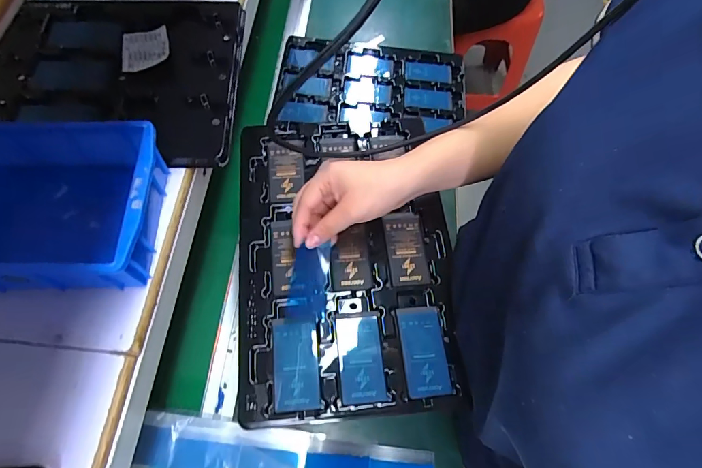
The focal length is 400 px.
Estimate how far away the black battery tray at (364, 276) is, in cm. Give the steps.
Endpoints: (260, 125), (260, 427)
Physical span ≈ 32.2 cm
Span in the image = 427 - 125 = 302 px
Distance from the camera = focal length × physical span / span in the image = 400 × 32.2 / 302 = 42.6 cm
